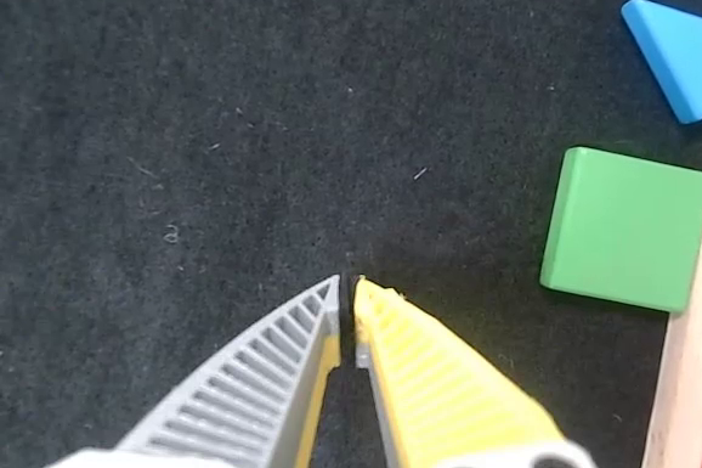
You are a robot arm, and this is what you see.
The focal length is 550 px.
### Could you tell me the width of the green square at 627,221, in cm? Answer in JSON.
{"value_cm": 3.5}

### What distance is there between the green square at 627,221 and the black cloth at 252,113, in cm? Answer in JSON.
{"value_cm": 9.8}

